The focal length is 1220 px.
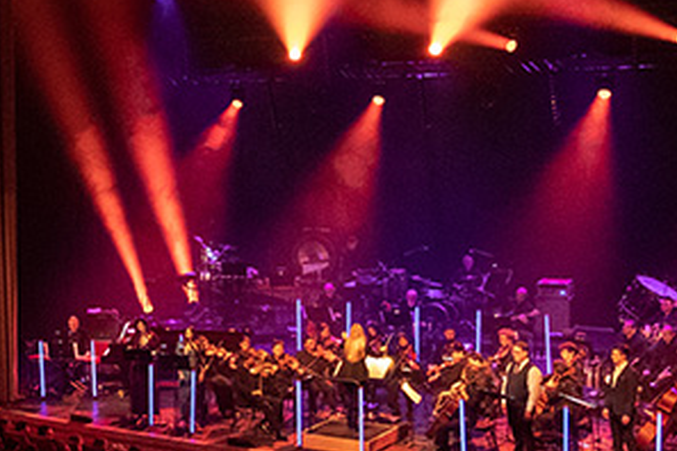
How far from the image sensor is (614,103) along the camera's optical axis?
74.7 ft

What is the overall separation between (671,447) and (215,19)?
36.1ft

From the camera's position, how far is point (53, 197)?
71.6 ft

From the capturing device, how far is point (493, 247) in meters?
24.1

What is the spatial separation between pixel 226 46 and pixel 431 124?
4.49 meters

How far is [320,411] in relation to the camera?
1833 centimetres

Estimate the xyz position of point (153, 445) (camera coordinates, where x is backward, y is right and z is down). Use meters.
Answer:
(-16.73, -2.52, 3.01)

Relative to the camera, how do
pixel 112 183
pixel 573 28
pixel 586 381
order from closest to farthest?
pixel 586 381 < pixel 573 28 < pixel 112 183

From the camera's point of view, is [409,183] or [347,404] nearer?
[347,404]

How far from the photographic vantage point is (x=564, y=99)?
22971 mm

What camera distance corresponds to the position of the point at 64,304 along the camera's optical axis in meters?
22.1

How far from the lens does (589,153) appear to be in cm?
2307

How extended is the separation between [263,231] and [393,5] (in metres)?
6.32

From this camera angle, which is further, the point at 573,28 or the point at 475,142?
the point at 475,142

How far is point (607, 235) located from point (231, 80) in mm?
7592

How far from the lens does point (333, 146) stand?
80.7 ft

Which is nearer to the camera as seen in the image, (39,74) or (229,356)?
(229,356)

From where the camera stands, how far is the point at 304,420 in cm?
1767

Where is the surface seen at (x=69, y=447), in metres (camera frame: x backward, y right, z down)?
(-14.52, -3.21, 2.67)

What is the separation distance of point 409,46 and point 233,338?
6.15 meters

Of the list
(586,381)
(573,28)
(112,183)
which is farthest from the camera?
(112,183)

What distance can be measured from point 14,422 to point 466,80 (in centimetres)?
1067

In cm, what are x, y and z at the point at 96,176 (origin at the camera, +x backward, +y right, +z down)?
(-2261, -452, -91)
